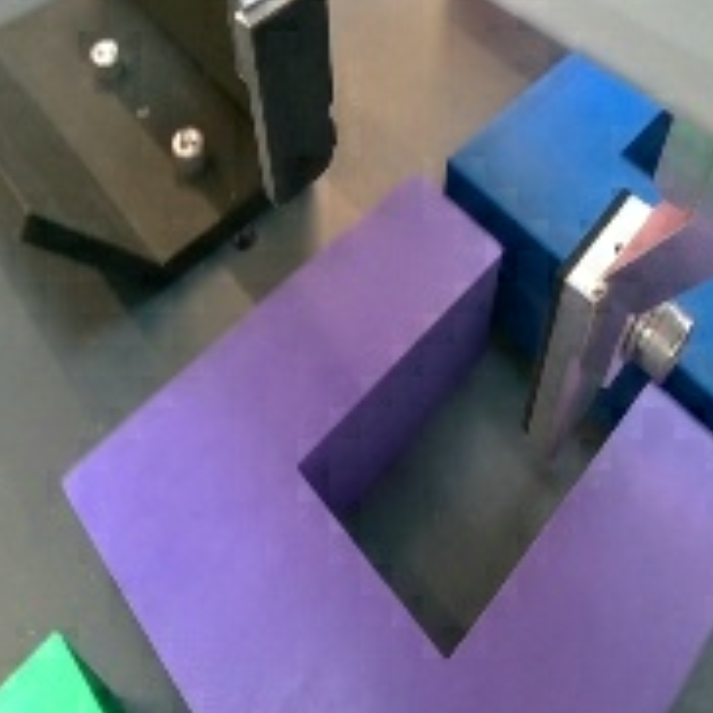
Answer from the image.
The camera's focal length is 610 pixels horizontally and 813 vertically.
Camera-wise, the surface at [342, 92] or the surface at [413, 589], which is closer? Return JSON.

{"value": "surface at [413, 589]"}

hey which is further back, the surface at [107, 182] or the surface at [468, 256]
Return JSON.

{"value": "surface at [107, 182]"}

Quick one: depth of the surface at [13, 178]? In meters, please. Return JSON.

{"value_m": 0.149}

